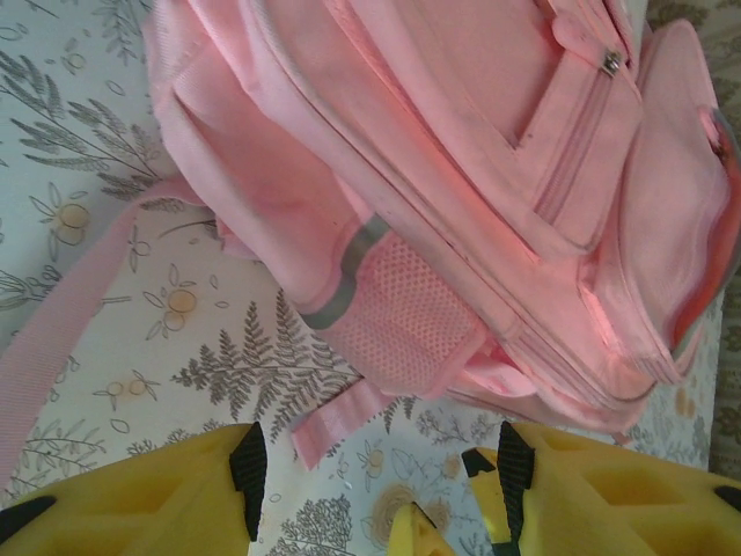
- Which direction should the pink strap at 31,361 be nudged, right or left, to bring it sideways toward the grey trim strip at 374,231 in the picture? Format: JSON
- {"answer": "right"}
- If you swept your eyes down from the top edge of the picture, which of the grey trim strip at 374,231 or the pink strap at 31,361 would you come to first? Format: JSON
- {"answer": "the grey trim strip"}
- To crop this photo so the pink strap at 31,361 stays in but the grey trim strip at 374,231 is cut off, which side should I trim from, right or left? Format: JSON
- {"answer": "right"}
